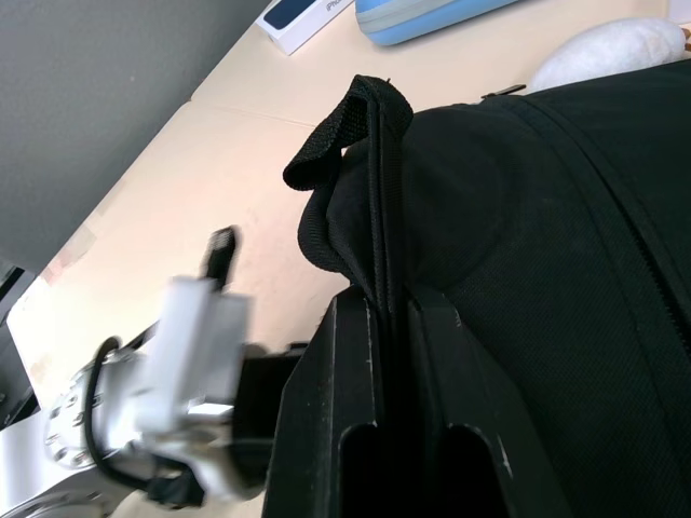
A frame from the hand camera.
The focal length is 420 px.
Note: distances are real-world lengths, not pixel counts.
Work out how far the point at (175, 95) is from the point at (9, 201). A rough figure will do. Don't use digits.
Twenty-seven centimetres
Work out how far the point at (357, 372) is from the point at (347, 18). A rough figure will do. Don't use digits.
Fifty-four centimetres
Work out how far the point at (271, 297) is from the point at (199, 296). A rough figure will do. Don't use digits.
Nineteen centimetres
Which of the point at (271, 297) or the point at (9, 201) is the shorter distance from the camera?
The point at (271, 297)
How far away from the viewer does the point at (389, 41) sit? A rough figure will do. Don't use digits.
Forty-one centimetres
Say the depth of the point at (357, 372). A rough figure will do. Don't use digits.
Seven centimetres
